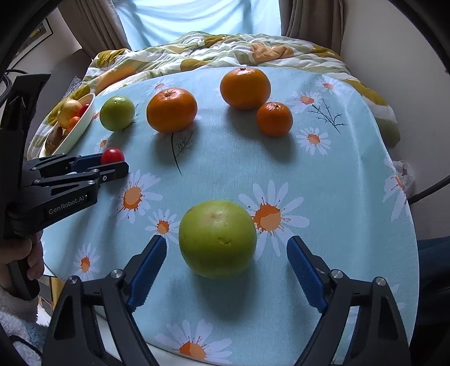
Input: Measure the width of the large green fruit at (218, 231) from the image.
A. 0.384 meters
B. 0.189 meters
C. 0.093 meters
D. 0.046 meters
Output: D
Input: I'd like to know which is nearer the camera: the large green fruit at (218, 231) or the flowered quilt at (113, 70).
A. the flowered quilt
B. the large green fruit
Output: B
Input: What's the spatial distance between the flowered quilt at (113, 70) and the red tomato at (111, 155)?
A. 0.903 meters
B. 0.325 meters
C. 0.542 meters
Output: A
